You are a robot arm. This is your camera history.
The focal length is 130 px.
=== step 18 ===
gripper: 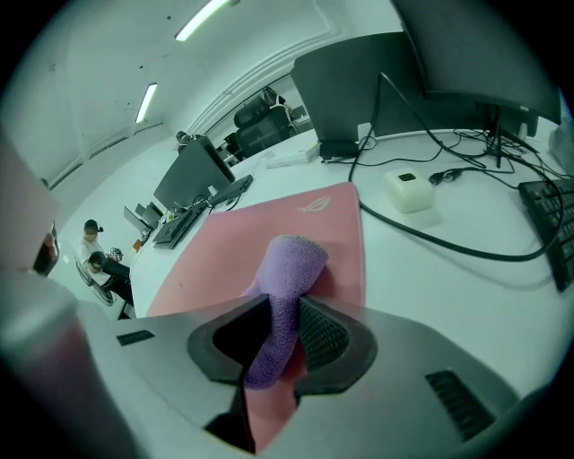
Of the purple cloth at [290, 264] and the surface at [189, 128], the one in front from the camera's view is the purple cloth at [290, 264].
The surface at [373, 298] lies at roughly 0.10 m from the camera.
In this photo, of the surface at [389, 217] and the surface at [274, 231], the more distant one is the surface at [274, 231].
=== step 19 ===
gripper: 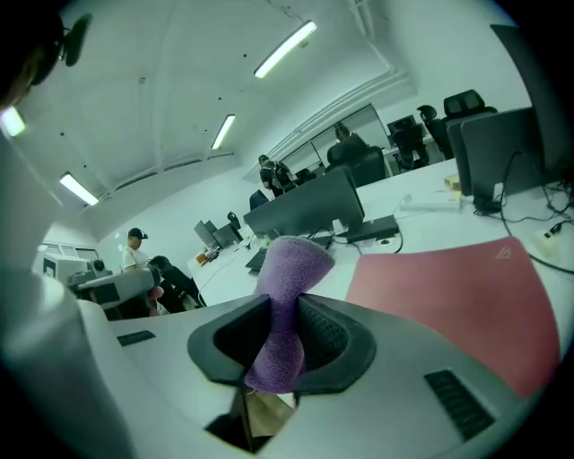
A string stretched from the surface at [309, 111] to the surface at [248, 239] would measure 3.13 m.
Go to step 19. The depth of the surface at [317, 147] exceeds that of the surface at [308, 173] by 0.69 m.
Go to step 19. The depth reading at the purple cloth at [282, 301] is 0.09 m.
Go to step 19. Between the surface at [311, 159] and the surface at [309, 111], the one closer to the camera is the surface at [309, 111].
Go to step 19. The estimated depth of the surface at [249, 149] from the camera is 4.13 m.
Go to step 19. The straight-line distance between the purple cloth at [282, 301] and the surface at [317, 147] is 4.04 m.
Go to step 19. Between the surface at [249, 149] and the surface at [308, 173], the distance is 2.69 m.
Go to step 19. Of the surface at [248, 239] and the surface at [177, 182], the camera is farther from the surface at [177, 182].
